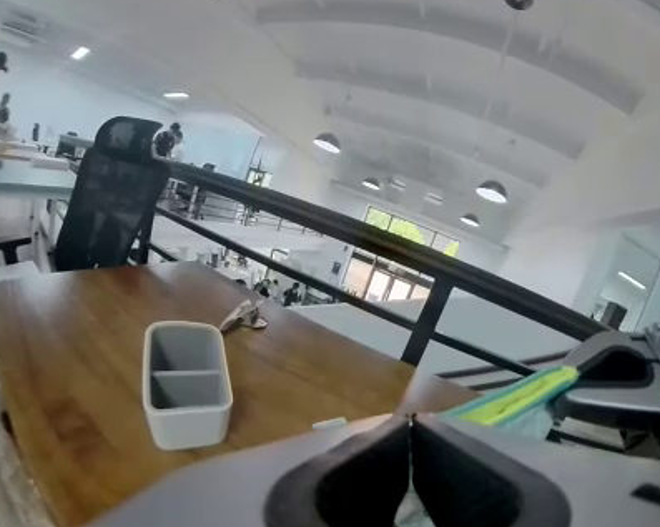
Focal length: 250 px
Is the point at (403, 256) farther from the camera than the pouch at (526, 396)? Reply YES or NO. YES
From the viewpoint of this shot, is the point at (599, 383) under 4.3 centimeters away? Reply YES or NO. NO
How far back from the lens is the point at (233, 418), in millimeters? Roughly 299 millimeters from the viewpoint.
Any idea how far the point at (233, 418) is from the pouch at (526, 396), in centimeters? It comes to 33.7 centimeters.
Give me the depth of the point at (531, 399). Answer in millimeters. Somewhere near 111 millimeters.
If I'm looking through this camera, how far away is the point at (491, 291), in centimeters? 56.0 centimeters, roughly.
